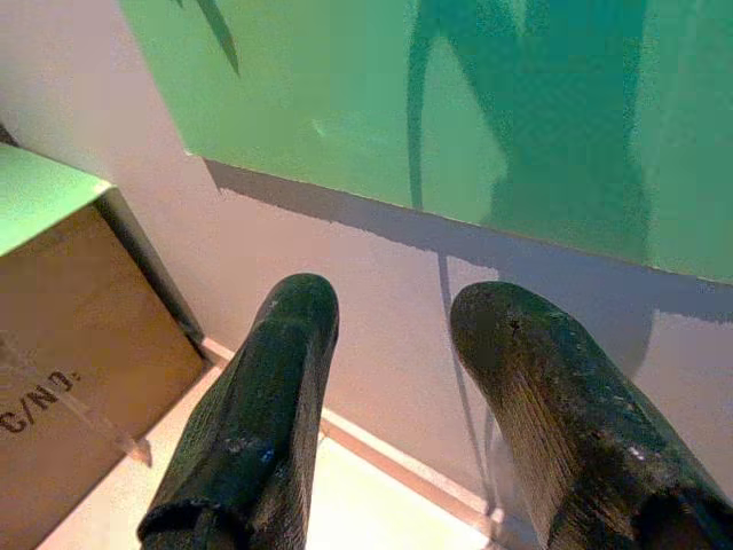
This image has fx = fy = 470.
spatial distance the surface at (637, 71) to the surface at (502, 124)	66 mm
spatial distance the surface at (121, 473) to the surface at (716, 109)	1065 mm
spatial distance the surface at (67, 385) to the surface at (616, 245)	886 mm
farther target (the surface at (121, 473), the surface at (716, 109))	the surface at (121, 473)
depth margin the surface at (395, 461) over the surface at (616, 245)	504 mm
depth at the surface at (67, 385)	805 mm
depth to the surface at (637, 71)	190 mm
